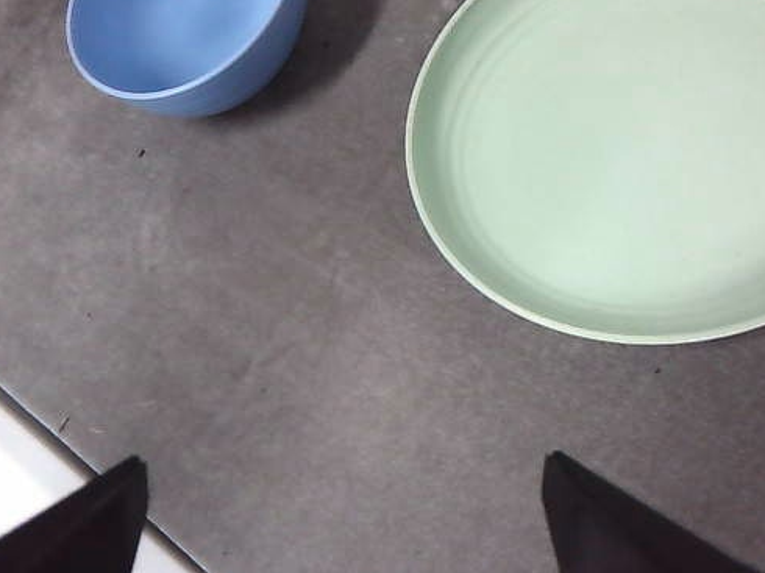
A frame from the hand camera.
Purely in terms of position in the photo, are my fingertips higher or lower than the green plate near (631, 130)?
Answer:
Lower.
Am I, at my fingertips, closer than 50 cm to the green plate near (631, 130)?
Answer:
Yes.
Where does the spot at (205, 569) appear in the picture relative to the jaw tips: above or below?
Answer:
Below.
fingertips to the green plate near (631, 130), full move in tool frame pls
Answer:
Right 12.5 cm / up 3.3 cm / forward 21.2 cm.
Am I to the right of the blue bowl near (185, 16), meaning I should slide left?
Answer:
Yes.
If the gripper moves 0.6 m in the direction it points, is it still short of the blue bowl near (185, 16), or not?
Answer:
No.
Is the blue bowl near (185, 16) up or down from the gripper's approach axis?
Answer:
Up.
